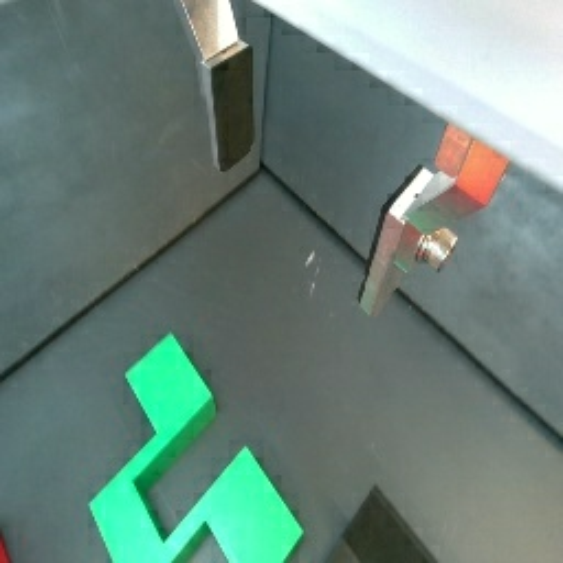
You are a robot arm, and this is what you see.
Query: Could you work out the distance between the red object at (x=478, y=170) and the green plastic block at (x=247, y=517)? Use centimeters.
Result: 21.3 cm.
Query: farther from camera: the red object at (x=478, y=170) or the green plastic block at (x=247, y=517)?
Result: The green plastic block.
